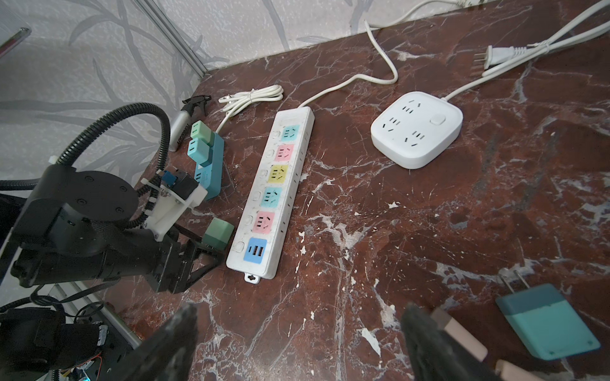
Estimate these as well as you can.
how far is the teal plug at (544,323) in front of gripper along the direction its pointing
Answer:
5.0 cm
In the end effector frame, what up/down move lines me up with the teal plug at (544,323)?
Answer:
down 8.5 cm
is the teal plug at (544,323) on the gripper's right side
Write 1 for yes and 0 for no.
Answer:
1
